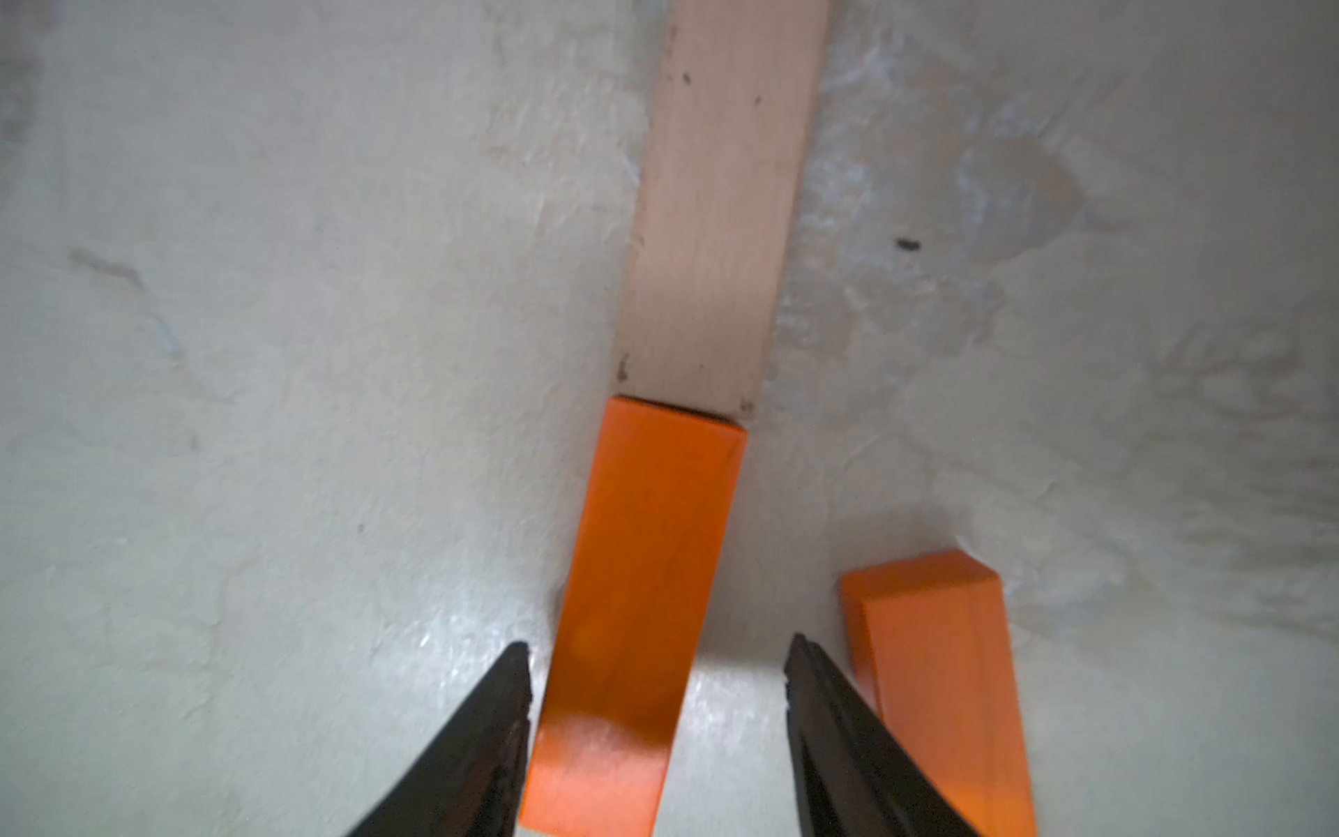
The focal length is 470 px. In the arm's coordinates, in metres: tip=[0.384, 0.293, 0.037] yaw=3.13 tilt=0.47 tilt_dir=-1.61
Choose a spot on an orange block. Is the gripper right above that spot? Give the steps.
Orange block: pixel (667, 455)
Where the gripper would land: (664, 681)
Offset right in the picture: about 0.001 m
Offset up in the picture: about 0.043 m
Picture right, in the arm's axes = (cos(yaw), sin(yaw)) = (cos(3.13), sin(3.13)) = (-1.000, 0.012)
Picture up, in the arm's axes = (-sin(yaw), cos(yaw)) = (-0.012, -1.000)
Move = offset right * picture right + offset up * picture up = 0.001 * (-1.000, 0.012) + 0.043 * (-0.012, -1.000) = (-0.002, -0.043) m
New position = tip + move = (0.384, 0.293) + (-0.002, -0.043) = (0.382, 0.250) m
Distance to move = sqrt((-0.002)^2 + (-0.043)^2) = 0.043 m
Lined up (within 0.02 m)? 0.043 >= 0.02, so no
